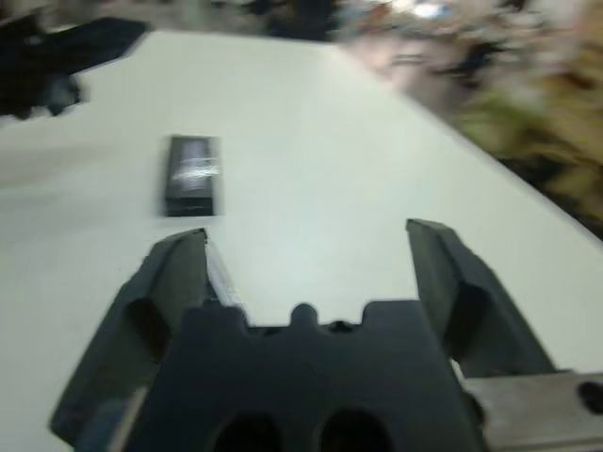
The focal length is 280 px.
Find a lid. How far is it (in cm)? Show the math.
Position in the image: (194, 174)
Opposite edges: (165, 175), (214, 179)
Span in the image = √((214 − 165)² + (179 − 175)²) = 49 px
Real span ≈ 4.8 cm
Distance = focal length × real span ÷ span in the image = 280 × 4.8 ÷ 49 = 27.4 cm
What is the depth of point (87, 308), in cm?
20.7
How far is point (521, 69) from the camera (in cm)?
207.4
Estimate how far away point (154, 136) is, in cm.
35.9
